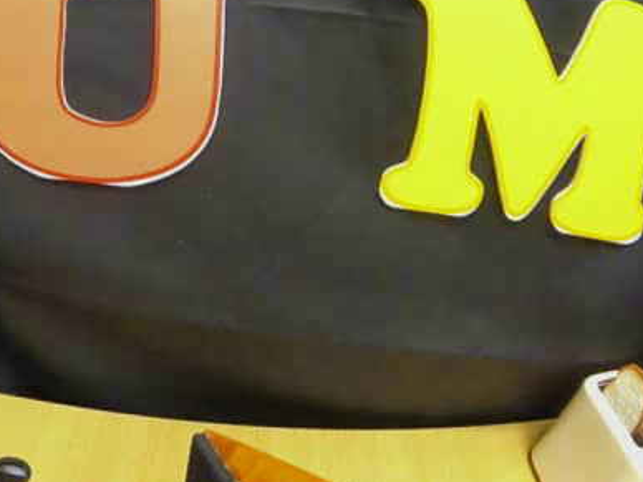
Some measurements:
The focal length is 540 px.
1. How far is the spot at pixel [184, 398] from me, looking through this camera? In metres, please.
Roughly 0.627 m.
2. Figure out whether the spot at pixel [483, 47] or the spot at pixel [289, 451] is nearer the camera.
The closer one is the spot at pixel [483, 47].
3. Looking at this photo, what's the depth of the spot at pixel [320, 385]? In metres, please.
0.621 m.
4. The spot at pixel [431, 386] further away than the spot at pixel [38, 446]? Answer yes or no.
yes
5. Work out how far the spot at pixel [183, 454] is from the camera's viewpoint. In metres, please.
0.570 m, roughly.
